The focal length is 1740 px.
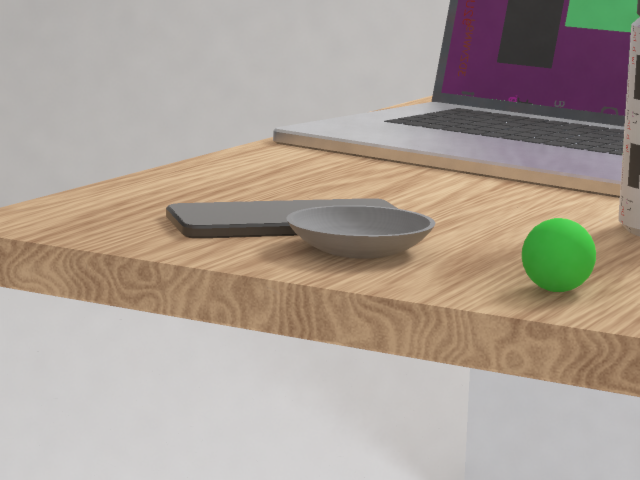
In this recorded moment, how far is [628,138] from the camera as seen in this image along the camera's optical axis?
108.0 centimetres

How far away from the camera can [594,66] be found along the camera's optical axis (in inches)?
58.08

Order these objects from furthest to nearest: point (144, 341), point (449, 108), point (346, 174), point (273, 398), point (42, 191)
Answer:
point (42, 191) → point (144, 341) → point (273, 398) → point (449, 108) → point (346, 174)

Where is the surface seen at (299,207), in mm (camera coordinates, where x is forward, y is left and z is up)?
(1102, 13, 21)

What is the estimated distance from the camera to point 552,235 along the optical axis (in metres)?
0.921

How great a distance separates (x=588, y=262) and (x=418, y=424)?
6.529 ft

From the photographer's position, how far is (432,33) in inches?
157.44

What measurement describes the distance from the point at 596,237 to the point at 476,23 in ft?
1.666

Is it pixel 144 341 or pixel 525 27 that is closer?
pixel 525 27

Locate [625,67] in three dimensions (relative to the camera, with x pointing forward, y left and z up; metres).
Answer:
(1.458, -0.256, 0.144)

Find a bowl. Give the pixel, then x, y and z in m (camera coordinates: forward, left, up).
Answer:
[360, 225], at (1.053, -0.025, 0.009)

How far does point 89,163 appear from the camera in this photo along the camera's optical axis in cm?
424.1

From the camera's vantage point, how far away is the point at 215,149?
4166 millimetres

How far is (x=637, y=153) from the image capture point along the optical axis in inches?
42.20

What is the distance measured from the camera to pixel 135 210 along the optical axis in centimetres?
111.8

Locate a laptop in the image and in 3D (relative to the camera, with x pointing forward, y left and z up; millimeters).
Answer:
(508, 98), at (1522, -165, 124)

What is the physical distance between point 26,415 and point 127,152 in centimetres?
142.8

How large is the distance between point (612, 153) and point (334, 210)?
1.111 ft

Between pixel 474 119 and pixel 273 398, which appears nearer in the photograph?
pixel 474 119
